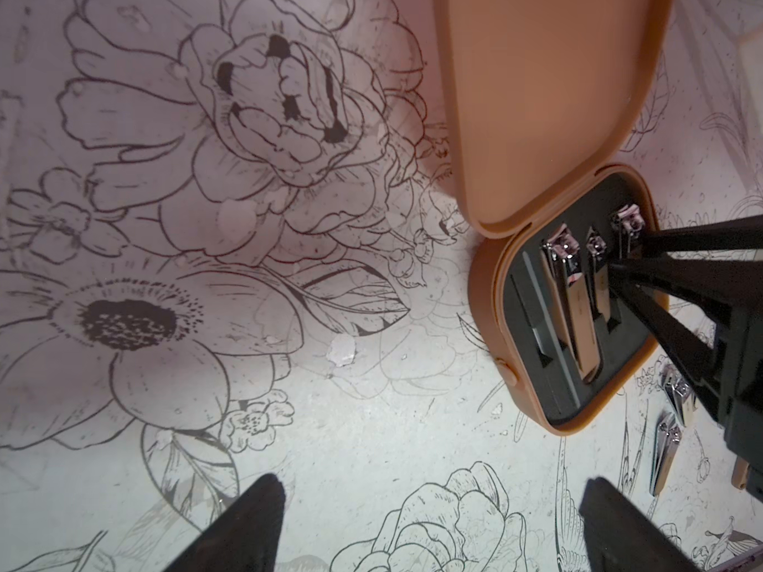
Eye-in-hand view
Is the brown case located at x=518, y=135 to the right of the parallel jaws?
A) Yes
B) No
A) Yes
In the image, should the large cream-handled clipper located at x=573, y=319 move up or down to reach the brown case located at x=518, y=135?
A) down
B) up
B) up
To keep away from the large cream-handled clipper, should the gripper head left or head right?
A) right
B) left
B) left
